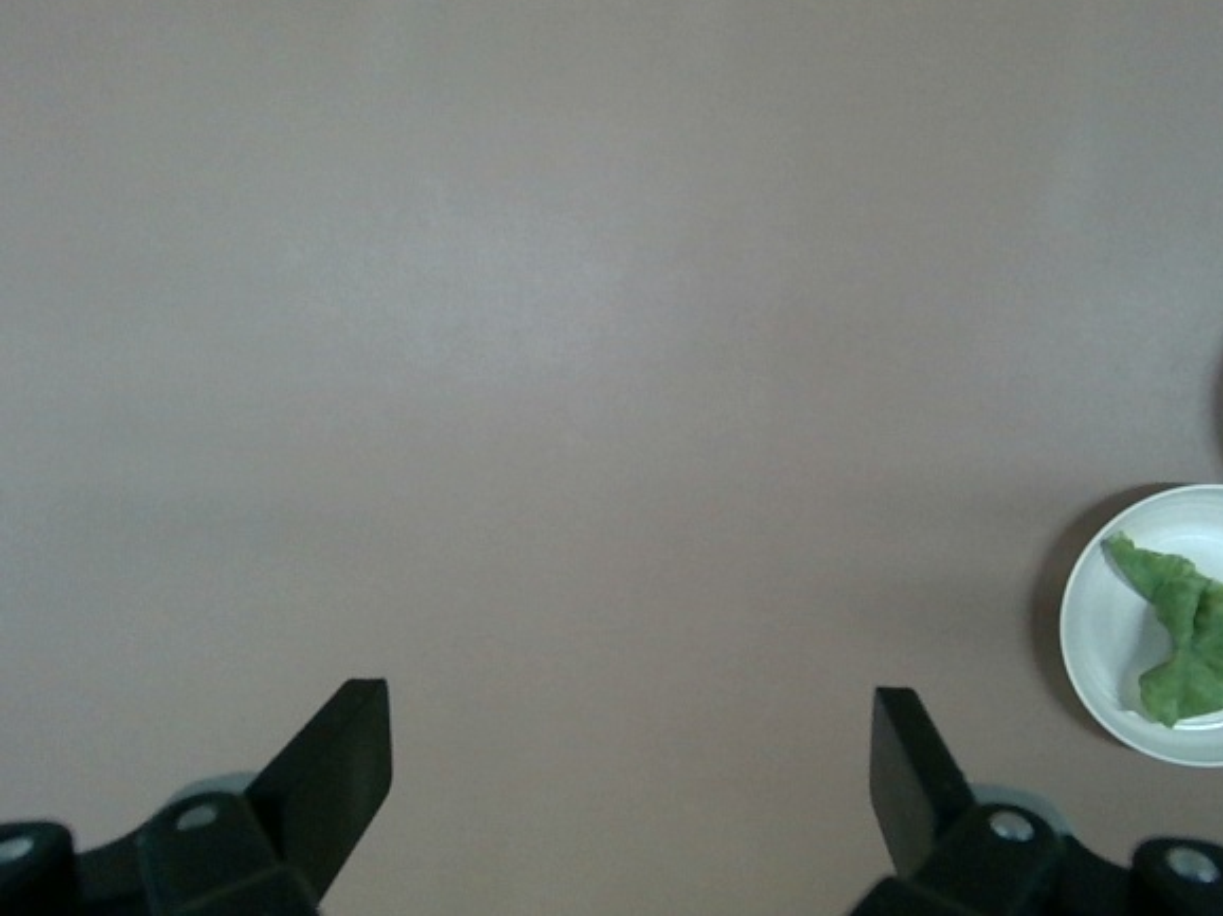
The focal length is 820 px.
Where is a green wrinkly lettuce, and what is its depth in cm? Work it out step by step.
Location: (1211, 671)
Edges: (1174, 554), (1212, 711)
Apparent size = sqrt((1212 - 1174)**2 + (711 - 554)**2) = 162 px
True size ~ 11.5 cm
Distance from the camera = focal length * true size / apparent size = 820 * 11.5 / 162 = 58.2 cm
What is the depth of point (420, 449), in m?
0.64
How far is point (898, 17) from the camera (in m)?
0.59
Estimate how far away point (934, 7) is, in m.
0.59
